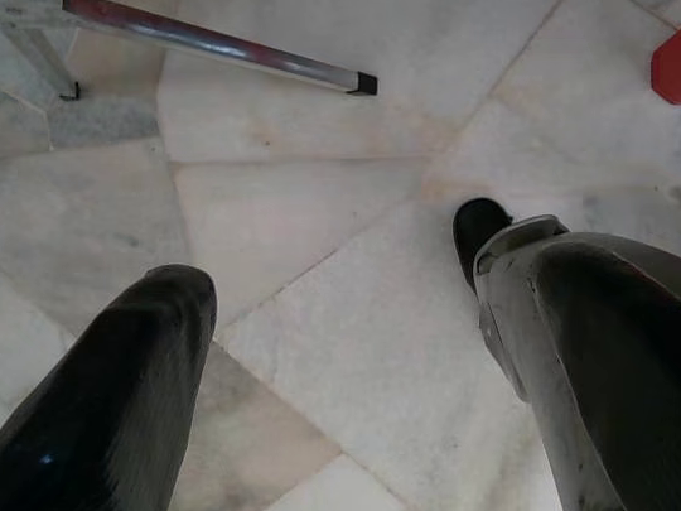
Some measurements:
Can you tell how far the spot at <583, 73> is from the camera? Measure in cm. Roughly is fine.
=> 58
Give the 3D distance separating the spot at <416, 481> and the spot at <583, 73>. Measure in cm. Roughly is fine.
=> 54
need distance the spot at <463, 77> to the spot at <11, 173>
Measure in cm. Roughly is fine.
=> 63
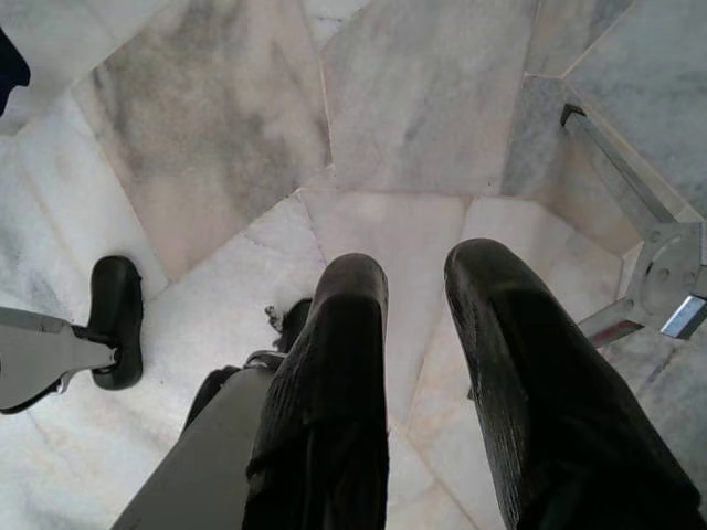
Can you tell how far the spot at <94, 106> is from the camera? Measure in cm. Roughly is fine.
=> 63
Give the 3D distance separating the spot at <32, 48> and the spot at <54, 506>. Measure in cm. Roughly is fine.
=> 68
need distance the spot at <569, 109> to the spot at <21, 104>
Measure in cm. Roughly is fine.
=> 77
